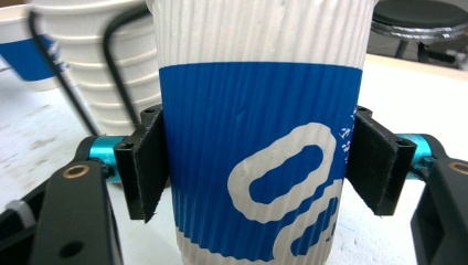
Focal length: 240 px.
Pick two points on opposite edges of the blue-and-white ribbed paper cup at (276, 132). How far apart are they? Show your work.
Physical size ≈ 6.0 cm
Opposite edges: (167, 132), (351, 132)
Size in the image = 351 − 167 = 184 px
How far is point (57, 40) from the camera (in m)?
0.13
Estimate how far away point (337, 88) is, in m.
0.07
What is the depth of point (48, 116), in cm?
27.9
